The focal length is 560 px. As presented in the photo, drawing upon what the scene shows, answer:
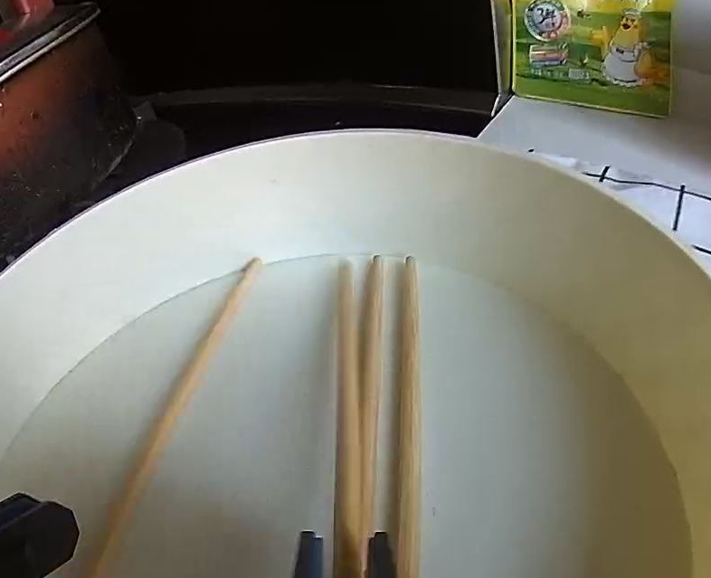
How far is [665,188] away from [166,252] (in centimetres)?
25.8

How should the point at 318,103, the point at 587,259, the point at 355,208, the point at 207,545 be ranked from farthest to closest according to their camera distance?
the point at 318,103, the point at 355,208, the point at 587,259, the point at 207,545

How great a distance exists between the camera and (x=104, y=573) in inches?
5.93

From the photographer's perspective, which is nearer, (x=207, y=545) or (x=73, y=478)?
(x=207, y=545)

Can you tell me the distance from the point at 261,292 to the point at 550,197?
125 mm

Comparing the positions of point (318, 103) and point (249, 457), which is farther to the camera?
point (318, 103)

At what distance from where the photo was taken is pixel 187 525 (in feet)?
0.531

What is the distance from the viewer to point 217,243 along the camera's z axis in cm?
24.3

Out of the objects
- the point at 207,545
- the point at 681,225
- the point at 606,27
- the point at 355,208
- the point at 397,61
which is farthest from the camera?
the point at 397,61

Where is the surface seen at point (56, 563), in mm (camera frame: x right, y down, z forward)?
(-83, 70, 122)

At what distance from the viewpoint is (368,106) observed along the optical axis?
1.437 ft

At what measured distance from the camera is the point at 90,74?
270 mm

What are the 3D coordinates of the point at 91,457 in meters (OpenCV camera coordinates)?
(-0.102, 0.060, 0.190)

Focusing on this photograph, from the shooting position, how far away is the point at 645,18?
34.0 centimetres

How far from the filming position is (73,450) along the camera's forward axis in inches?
7.63

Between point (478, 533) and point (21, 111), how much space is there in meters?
0.274

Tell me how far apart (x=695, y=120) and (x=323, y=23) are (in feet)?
0.985

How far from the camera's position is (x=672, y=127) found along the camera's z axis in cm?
36.3

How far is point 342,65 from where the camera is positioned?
446 mm

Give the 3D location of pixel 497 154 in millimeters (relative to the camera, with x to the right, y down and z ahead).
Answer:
(49, -49, 187)

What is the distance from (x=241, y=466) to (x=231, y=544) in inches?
1.12

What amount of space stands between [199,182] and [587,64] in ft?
1.011

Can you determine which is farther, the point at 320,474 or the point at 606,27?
the point at 606,27
